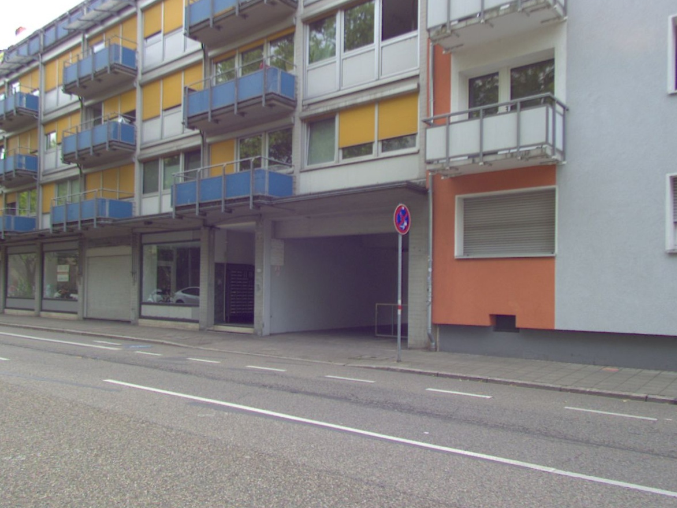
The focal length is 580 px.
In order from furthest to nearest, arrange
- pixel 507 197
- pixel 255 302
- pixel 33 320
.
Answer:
1. pixel 33 320
2. pixel 255 302
3. pixel 507 197

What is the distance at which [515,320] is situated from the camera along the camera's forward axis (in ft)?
40.7

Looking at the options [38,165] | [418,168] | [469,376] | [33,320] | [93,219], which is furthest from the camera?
[38,165]

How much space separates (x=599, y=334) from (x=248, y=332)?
9.88m

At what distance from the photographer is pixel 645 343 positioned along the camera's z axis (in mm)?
10829

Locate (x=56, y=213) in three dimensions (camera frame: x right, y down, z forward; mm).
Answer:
(-11026, -1557, 21928)

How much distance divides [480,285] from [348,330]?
7508mm

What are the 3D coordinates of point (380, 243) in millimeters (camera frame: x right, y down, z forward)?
(1489, -353, 20542)

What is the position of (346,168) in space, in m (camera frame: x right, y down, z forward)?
(0.19, -2.15, 15.14)

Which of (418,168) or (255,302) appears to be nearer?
(418,168)

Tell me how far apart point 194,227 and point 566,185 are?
38.5 ft

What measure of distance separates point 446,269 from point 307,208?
4468mm

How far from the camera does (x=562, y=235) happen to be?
11612 mm

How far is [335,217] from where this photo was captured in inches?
628

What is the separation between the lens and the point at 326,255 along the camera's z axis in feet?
63.5

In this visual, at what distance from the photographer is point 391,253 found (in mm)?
22516

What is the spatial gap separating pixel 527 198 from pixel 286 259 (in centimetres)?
780

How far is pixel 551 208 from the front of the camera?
12105 mm

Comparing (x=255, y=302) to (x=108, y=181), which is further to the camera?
(x=108, y=181)

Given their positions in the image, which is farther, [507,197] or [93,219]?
[93,219]

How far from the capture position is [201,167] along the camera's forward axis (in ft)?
60.9

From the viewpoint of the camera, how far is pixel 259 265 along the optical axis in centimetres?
2020

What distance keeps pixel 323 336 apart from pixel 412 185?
5.80 metres
